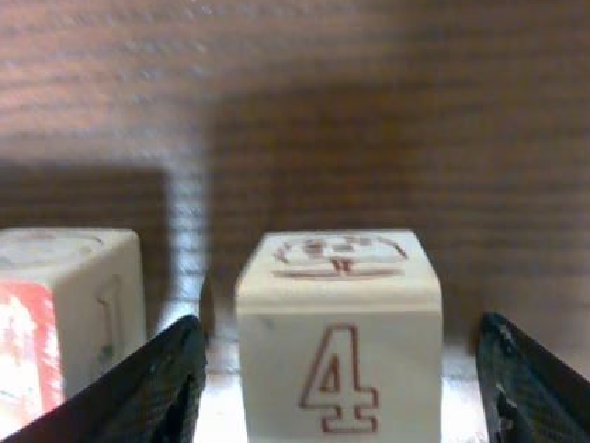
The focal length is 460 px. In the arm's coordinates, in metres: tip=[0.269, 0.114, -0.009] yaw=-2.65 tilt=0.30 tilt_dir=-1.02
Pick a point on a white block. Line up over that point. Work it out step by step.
White block: at (339, 289)
Where the gripper would land: (332, 355)
Offset right in the image ~ 0.002 m
Offset up in the image ~ 0.023 m
Image right, in the arm's axes = (cos(yaw), sin(yaw)) = (cos(-2.65), sin(-2.65)) = (-0.882, -0.472)
Image up, in the arm's axes = (-sin(yaw), cos(yaw)) = (0.472, -0.882)
Move = offset right * image right + offset up * image up = 0.002 * (-0.882, -0.472) + 0.023 * (0.472, -0.882) = (0.009, -0.021) m
Target = tip + move = (0.269, 0.114) + (0.009, -0.021) = (0.278, 0.093) m
Length of the move = sqrt(0.009**2 + (-0.021)**2) = 0.023 m
Already lined up (within 0.02 m)? 0.023 >= 0.02, so no
